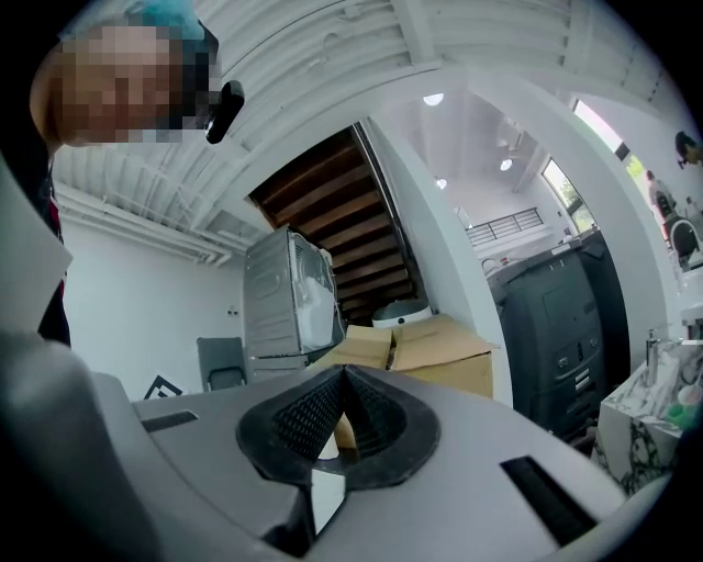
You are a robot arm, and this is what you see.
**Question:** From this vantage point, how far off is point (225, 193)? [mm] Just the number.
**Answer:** 1261

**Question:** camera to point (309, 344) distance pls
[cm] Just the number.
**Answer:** 88.1

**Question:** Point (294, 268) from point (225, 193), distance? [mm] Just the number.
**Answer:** 1170

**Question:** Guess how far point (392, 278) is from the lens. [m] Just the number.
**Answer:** 2.160

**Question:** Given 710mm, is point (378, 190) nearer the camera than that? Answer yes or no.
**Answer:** No

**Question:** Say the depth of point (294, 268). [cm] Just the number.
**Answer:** 99.4

